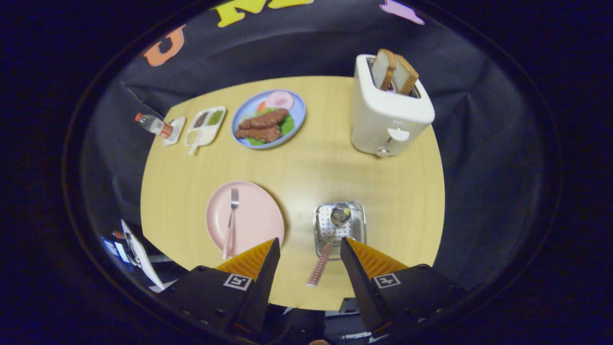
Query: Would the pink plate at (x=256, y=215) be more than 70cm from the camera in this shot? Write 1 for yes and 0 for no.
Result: 0
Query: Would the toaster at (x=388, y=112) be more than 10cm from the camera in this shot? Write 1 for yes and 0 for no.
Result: 1
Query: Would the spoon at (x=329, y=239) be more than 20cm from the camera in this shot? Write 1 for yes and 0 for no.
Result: 1
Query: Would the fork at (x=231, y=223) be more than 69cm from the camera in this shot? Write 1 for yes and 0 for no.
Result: 0
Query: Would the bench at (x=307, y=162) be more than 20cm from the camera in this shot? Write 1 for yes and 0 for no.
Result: 1
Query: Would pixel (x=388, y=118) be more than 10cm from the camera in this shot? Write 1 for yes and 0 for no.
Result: 1
